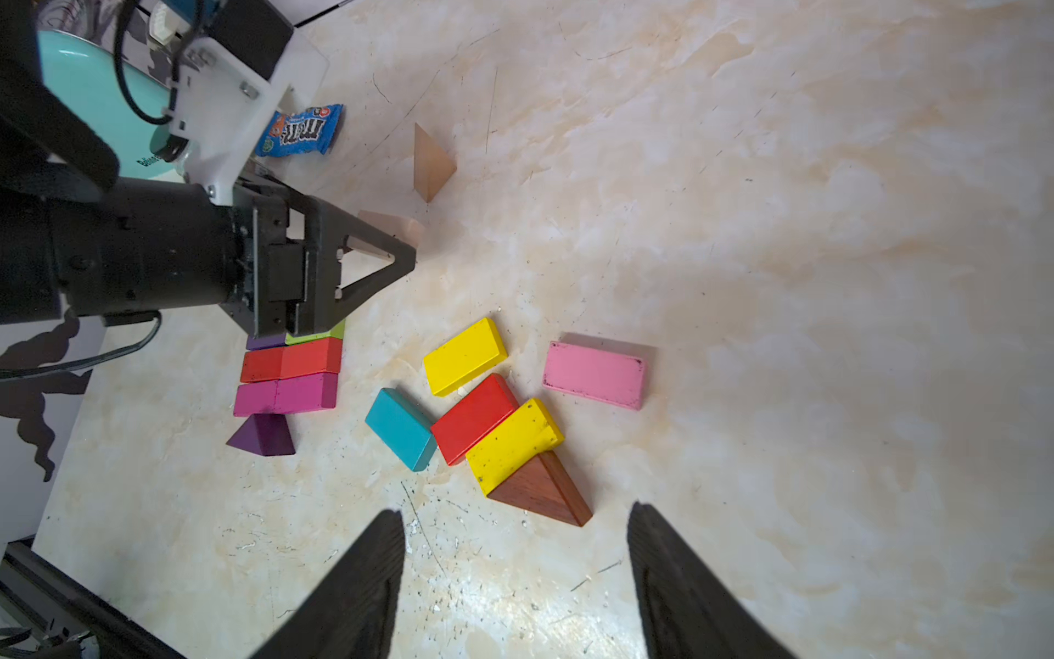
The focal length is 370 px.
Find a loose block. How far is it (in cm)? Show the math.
Location: (490, 416)
Edge pixels: (440, 449), (509, 388)
Size in the image = √((509 - 440)² + (449 - 388)²) = 92 px
Physical size ≈ 6.4 cm
Depth = focal length × physical size / size in the image = 370 × 6.4 / 92 = 25.7 cm
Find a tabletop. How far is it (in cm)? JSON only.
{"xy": [799, 286], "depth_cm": 21.2}
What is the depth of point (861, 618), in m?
0.170
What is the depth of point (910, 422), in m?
0.180
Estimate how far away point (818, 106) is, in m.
0.232
